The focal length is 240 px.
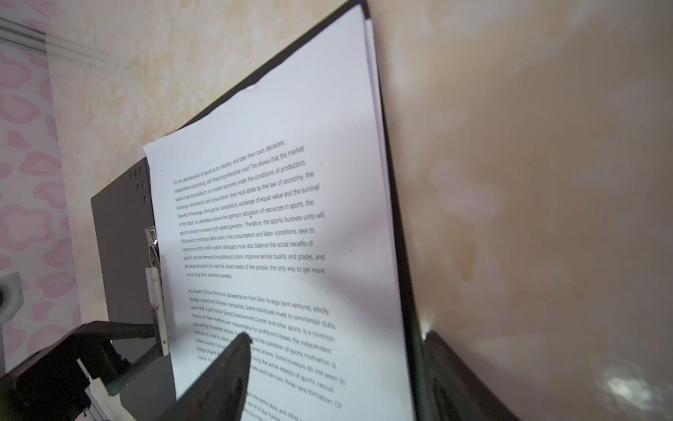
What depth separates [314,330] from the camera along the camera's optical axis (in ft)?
0.411

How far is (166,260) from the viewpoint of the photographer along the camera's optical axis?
0.215 metres

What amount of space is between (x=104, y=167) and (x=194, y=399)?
39.5 centimetres

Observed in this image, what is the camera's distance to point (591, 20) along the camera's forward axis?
0.213ft

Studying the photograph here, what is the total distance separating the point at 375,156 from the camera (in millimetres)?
101

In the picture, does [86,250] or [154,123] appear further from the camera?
[86,250]

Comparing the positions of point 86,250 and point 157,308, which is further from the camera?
point 86,250

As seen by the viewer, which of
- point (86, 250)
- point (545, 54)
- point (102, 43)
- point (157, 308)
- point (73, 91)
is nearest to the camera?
point (545, 54)

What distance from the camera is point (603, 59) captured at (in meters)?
0.064

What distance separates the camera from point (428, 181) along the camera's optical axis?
3.61 inches

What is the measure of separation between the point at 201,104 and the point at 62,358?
226 millimetres

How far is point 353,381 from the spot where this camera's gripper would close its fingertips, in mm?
35

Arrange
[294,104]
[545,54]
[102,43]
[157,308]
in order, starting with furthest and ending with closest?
[102,43] > [157,308] > [294,104] > [545,54]

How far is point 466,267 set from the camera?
3.42 inches

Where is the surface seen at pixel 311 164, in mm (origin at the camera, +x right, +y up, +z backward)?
(-12, 22, -119)

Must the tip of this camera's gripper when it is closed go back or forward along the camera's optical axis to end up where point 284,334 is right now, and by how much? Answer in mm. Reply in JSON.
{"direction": "forward", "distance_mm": 44}

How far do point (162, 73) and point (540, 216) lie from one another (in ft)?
0.916

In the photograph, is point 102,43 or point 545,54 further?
point 102,43

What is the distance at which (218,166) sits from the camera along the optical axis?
16.2 cm

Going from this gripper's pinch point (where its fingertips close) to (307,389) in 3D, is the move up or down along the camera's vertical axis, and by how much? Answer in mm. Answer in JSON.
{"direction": "down", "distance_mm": 43}

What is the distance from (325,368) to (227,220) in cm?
10.5

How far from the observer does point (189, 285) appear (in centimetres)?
19.5

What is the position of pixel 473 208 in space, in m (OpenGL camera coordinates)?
(0.050, 0.001, -0.084)

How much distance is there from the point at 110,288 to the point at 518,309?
0.474m

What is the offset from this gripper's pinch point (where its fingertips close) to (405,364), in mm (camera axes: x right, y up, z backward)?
(31, -11, -7)

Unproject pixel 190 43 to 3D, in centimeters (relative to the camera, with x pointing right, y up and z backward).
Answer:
(-11.0, 11.9, -17.8)
